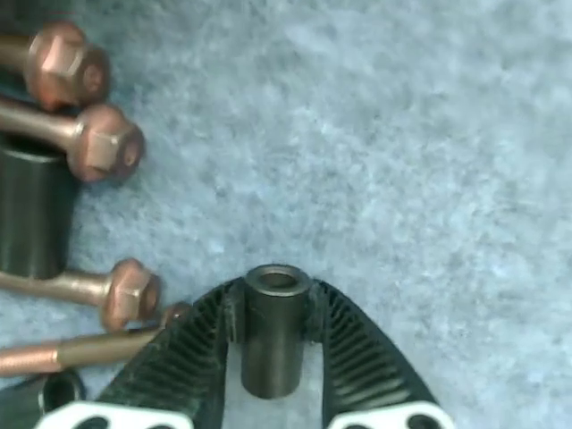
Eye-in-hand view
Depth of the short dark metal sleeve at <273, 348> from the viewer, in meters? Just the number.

0.110

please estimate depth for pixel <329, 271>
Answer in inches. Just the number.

4.6

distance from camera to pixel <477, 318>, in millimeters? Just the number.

121

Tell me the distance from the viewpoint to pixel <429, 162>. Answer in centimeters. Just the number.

10.5

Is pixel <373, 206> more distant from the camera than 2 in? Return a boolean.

True

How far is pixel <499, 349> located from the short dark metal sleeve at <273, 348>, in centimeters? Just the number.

7.0

